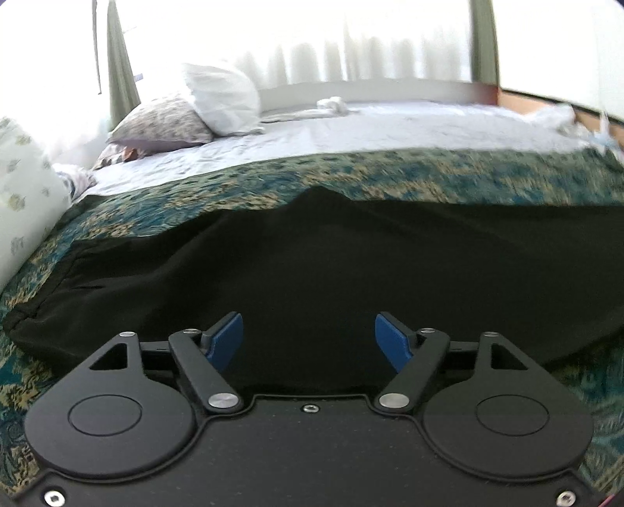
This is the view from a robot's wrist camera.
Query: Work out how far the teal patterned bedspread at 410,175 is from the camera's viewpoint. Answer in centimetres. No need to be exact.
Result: about 44 centimetres
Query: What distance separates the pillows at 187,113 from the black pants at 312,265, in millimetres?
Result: about 968 millimetres
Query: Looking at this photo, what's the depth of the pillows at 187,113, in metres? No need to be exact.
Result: about 0.94 metres
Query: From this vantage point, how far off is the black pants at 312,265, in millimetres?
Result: about 252 millimetres
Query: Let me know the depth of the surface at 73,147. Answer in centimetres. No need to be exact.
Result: about 105 centimetres
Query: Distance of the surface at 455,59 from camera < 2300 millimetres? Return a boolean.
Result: true
